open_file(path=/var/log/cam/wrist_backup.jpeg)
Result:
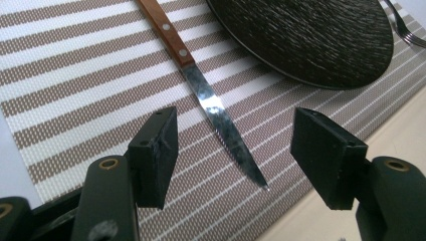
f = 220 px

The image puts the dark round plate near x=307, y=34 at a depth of 21.4 cm.
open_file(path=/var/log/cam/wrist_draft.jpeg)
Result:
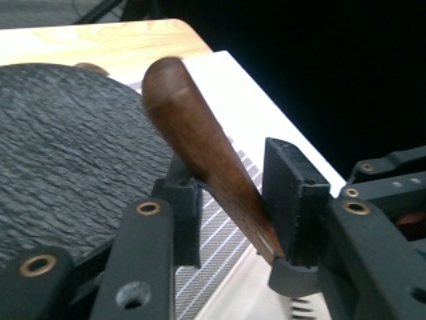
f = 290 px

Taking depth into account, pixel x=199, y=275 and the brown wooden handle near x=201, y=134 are 19.7 cm apart.
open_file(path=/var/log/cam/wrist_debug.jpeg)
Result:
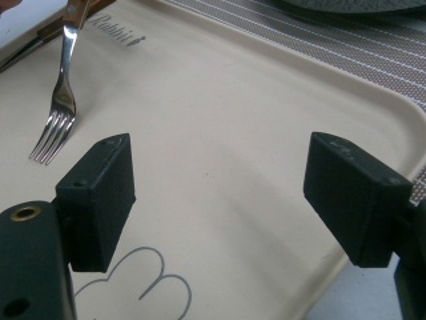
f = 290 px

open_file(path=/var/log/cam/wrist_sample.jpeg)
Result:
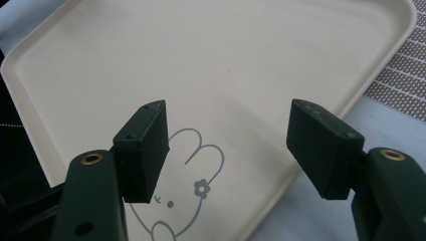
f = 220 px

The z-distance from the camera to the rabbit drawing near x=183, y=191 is 14.2 cm.
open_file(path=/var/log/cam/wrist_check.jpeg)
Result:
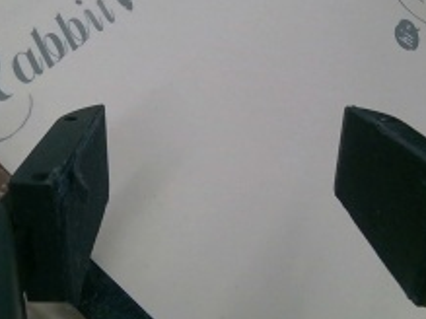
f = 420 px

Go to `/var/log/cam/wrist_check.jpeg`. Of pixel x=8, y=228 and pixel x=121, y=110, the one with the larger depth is pixel x=121, y=110.
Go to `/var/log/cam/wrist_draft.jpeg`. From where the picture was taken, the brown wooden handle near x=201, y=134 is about 7.9 cm away.
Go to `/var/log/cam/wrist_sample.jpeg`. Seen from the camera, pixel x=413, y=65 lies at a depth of 13.5 cm.
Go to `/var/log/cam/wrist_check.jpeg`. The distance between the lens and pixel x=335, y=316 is 16.7 cm.
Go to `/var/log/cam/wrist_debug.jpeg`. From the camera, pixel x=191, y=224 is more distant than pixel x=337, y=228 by 7.3 cm.
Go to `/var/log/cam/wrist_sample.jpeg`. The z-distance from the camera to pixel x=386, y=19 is 15.1 cm.
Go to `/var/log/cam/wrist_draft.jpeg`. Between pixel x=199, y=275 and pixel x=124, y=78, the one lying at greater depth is pixel x=124, y=78.
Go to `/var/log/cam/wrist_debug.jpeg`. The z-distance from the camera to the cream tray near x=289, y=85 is 20.8 cm.
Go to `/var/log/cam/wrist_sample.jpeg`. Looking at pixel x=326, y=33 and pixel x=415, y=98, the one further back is pixel x=326, y=33.
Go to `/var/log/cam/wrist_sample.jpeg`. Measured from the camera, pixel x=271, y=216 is 12.2 cm away.
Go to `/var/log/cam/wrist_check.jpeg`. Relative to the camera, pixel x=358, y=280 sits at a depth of 17.9 cm.
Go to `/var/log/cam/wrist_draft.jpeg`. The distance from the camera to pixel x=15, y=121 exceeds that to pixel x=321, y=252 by 13.3 cm.
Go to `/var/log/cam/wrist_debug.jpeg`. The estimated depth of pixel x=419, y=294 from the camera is 6.8 cm.
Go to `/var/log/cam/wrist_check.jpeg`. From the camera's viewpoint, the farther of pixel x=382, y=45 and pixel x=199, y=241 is pixel x=382, y=45.
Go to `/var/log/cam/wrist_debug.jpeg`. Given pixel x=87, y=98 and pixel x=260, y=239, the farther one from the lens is pixel x=87, y=98.
